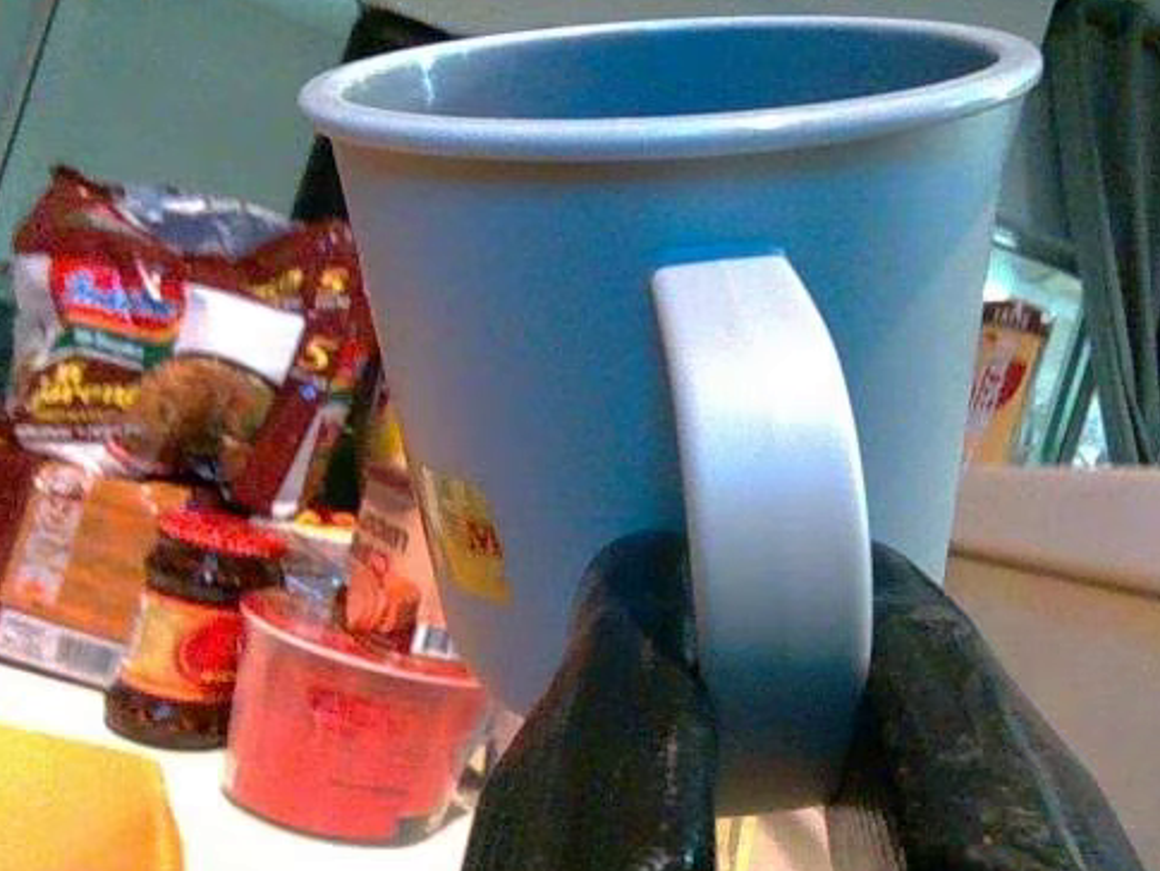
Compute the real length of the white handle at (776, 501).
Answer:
4.6 centimetres.
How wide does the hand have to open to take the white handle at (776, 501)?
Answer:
1.3 centimetres.
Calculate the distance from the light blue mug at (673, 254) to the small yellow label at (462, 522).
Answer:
4.7 centimetres.
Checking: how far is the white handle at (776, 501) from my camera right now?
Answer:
7.0 centimetres.
